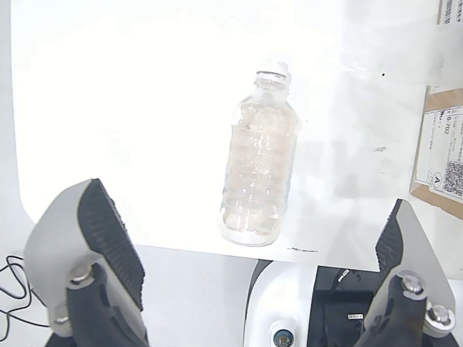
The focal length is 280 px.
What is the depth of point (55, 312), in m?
0.08
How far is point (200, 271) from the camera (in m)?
1.04
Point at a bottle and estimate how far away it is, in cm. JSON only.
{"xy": [264, 123], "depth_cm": 26.7}
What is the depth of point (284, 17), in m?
0.29
